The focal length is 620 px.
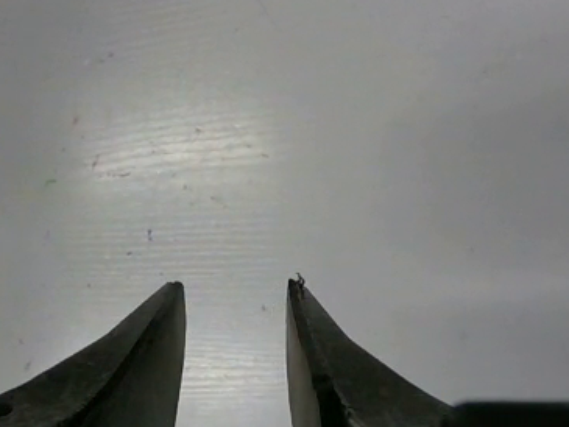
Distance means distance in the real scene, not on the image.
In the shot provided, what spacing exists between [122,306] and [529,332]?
21.3 centimetres

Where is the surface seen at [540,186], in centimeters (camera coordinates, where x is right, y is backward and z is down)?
(12.2, -30.0, -1.3)

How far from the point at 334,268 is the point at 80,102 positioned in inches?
6.72

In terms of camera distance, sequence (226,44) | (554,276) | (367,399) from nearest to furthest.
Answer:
(367,399)
(554,276)
(226,44)

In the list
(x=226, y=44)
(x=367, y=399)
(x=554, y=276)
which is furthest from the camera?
(x=226, y=44)

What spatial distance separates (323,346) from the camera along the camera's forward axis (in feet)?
0.338

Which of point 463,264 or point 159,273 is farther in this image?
point 159,273

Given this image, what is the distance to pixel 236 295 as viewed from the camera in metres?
0.327

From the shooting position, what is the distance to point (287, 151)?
1.056ft

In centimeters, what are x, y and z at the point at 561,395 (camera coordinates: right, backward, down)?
(13.3, -29.9, 8.8)

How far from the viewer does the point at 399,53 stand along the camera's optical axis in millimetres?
312

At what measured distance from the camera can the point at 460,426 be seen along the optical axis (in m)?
0.036

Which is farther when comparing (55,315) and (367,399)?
(55,315)

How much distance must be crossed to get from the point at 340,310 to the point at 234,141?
105 mm

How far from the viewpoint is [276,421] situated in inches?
12.72

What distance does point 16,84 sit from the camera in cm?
35.1

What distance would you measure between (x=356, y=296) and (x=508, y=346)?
0.077m

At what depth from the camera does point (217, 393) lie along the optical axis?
32.9cm

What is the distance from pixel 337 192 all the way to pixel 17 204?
18.6cm

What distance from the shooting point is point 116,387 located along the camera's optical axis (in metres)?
0.085

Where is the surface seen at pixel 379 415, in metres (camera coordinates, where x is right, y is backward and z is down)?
(0.011, -0.074, 0.024)

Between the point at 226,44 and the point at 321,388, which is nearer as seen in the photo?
the point at 321,388

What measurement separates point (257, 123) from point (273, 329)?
10.9 cm
